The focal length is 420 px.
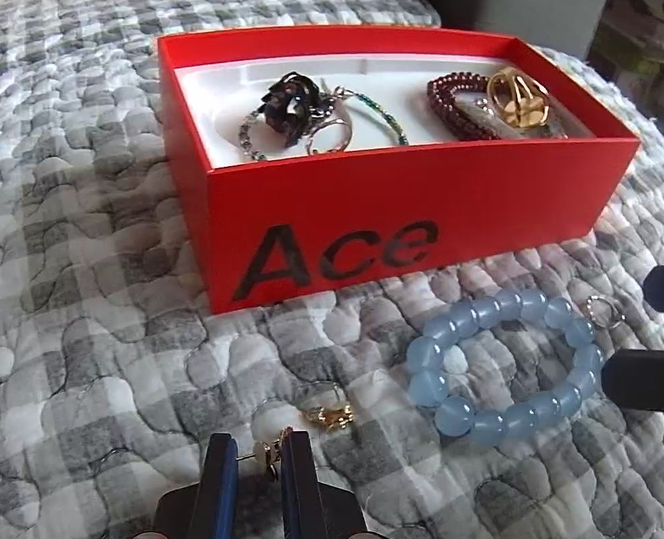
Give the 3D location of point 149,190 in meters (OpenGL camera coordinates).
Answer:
(-0.074, 0.034, -0.195)

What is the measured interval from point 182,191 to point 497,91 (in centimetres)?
14.2

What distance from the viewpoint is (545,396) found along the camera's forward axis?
15.2 centimetres

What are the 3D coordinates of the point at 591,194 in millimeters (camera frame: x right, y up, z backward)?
(113, 34, -194)

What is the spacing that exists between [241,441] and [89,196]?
0.12 meters

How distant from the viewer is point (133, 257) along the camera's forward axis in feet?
0.55

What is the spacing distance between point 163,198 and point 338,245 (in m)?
0.08

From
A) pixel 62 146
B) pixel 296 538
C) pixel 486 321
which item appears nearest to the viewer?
pixel 296 538

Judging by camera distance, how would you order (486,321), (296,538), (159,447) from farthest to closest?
(486,321) → (159,447) → (296,538)

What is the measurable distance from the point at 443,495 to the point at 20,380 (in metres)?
0.13

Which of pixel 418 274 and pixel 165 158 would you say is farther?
pixel 165 158

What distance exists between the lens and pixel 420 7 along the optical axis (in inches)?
17.92

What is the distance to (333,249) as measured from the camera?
15.7 cm

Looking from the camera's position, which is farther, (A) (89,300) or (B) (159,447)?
(A) (89,300)

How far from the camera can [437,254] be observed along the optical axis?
0.602ft

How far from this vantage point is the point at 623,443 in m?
0.15

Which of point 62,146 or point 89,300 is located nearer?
point 89,300

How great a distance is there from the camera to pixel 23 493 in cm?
10.7

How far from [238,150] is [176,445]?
3.78 inches

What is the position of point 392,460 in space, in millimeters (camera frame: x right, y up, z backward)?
(18, -53, -133)

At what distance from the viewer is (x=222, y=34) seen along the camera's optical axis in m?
0.18

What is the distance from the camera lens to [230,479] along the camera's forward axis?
0.317 ft

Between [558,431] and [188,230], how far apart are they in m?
0.15
